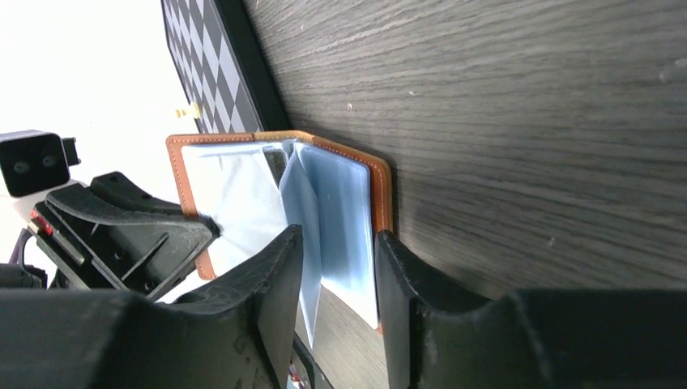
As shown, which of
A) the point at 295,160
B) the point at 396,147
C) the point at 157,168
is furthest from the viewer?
the point at 157,168

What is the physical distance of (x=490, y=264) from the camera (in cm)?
11.7

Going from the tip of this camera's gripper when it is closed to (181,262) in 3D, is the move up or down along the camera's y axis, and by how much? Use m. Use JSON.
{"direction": "down", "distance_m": 0.028}

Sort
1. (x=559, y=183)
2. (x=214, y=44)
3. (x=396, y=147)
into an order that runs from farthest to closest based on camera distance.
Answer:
(x=214, y=44) > (x=396, y=147) > (x=559, y=183)

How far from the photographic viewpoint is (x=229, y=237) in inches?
8.72

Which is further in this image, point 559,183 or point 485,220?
point 485,220

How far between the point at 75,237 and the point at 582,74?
0.291m

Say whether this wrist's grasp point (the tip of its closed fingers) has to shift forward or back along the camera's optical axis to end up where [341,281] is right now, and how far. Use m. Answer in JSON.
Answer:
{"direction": "forward", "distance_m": 0.046}

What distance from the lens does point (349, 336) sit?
27.2 cm

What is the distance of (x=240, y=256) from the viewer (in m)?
0.224

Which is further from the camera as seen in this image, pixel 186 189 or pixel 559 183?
pixel 186 189

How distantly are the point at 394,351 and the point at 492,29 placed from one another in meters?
0.088

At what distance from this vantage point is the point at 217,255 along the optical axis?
0.232 m

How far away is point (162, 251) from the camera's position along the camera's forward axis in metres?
0.235

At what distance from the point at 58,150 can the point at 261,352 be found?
0.285m

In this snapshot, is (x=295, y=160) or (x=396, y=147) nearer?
(x=396, y=147)

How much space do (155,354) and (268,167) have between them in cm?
15.1

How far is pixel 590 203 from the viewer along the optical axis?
3.25 inches

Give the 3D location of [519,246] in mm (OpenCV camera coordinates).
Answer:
(52, 15, 105)

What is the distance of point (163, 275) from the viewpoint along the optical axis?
0.241 m

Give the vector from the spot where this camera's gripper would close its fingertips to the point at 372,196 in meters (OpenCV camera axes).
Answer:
(0.015, -0.016, 0.006)

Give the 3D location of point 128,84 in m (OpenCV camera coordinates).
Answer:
(-0.373, -0.190, 0.596)

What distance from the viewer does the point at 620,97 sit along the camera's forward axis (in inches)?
2.78

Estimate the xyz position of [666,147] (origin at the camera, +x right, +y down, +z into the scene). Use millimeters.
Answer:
(62, -9, 67)

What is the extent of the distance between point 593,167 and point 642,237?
0.018m

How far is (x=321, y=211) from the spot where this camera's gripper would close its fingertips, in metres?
0.041

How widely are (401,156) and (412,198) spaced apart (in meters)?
0.018
